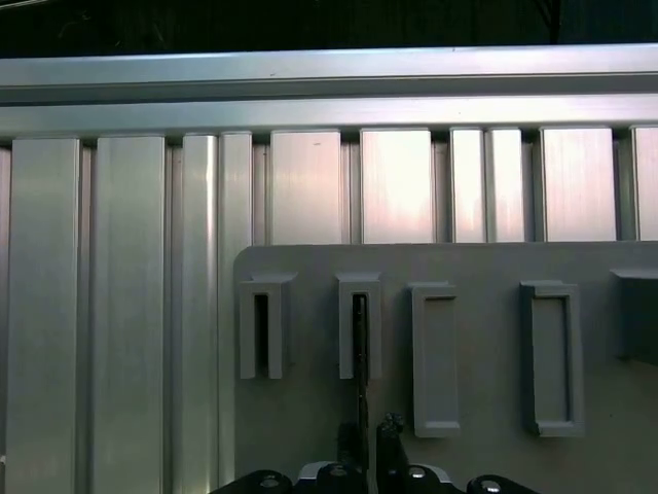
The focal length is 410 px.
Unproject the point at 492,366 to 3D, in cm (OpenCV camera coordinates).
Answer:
(6.9, 4.8, 16.9)

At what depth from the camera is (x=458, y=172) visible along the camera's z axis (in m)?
0.177

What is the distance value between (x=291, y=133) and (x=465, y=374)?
0.414 feet

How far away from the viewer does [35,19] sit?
0.968 meters

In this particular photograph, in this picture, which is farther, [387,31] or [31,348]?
[387,31]

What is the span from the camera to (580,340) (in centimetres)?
16.9

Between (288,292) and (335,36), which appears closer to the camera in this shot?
(288,292)

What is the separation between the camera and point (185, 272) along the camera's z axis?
17.8cm

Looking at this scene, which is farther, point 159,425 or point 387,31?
point 387,31

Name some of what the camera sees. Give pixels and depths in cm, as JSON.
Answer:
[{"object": "holder tray", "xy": [483, 262], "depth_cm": 17.0}, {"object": "slotted post", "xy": [359, 298], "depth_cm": 15.2}, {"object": "table", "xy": [124, 310], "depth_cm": 17.7}]

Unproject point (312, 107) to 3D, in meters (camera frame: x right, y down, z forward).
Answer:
(-0.007, -0.063, 0.178)

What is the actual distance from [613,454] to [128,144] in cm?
24.6

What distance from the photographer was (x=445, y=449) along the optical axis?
0.169 meters

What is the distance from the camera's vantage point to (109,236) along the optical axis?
0.178m

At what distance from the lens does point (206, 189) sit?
0.178m

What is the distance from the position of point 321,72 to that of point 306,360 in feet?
0.406

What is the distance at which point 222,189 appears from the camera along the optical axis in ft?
0.585

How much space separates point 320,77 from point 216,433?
0.161m
